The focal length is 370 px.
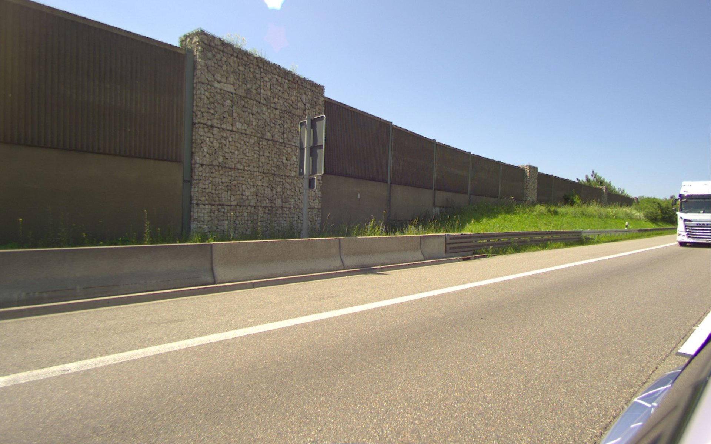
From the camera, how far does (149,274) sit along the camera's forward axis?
694cm

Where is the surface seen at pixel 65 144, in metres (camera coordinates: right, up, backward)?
(-6.01, 1.48, -7.74)

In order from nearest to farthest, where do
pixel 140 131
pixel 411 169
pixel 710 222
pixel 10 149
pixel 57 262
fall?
pixel 57 262 → pixel 10 149 → pixel 140 131 → pixel 411 169 → pixel 710 222

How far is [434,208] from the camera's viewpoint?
71.7ft

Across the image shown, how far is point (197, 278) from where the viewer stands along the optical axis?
743 cm

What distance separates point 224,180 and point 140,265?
3.73 meters

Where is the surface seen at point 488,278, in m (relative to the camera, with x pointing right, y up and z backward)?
(3.49, -1.47, -9.29)

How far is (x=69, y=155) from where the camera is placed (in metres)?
7.76

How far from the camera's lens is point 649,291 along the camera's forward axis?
760cm

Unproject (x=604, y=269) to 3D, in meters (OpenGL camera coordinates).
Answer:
(7.45, -1.47, -10.79)

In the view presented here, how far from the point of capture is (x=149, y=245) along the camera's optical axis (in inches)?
339

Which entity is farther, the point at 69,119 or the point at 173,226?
the point at 173,226

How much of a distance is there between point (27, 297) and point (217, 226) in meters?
4.55

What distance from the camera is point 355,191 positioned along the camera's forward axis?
15.6 meters

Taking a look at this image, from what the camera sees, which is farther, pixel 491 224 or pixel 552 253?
pixel 491 224

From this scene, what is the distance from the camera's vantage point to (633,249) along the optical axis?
17874 mm

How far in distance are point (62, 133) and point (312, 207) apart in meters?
7.32

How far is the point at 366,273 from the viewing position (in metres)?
9.75

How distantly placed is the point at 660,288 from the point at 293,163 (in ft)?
33.3

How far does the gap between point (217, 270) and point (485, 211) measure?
2015 cm

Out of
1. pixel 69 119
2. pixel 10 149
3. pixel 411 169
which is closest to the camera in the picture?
pixel 10 149

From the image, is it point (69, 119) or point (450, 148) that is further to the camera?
point (450, 148)

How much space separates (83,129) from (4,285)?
367cm
